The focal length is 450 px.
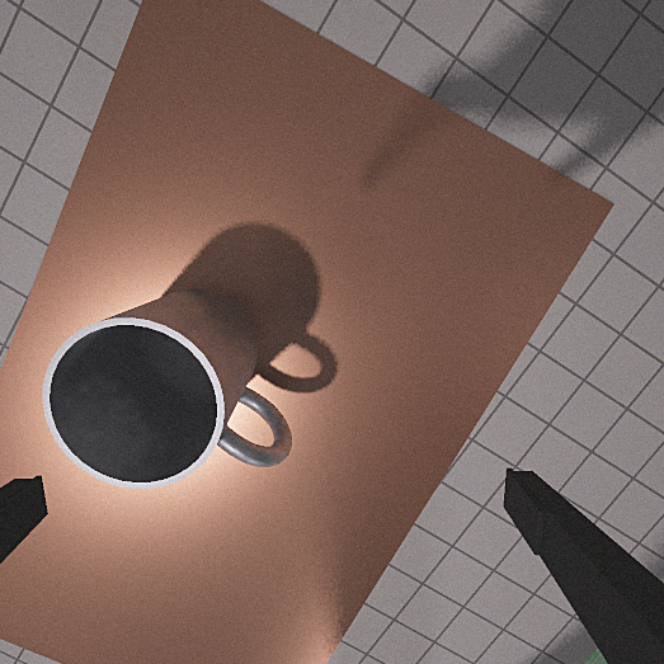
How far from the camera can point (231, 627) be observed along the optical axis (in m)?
0.331

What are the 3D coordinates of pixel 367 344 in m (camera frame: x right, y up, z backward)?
(0.022, -0.008, -0.288)

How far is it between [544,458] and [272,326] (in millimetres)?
202

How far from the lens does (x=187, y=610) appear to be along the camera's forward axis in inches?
12.88

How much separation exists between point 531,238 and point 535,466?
0.500ft

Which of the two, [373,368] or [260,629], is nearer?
[373,368]

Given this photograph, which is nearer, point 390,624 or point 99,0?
point 99,0

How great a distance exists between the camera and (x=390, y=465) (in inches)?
12.03

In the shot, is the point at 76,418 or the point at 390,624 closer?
the point at 76,418

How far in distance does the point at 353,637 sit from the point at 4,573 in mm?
255

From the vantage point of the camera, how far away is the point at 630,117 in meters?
0.264

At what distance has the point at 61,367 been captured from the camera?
0.627 feet

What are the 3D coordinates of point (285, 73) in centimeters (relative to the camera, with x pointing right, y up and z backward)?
(-2.7, 14.6, -25.4)

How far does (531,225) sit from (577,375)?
102 mm

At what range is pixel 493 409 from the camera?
0.300 m

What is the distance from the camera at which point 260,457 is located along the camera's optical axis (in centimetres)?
21.3

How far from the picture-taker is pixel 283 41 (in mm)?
250
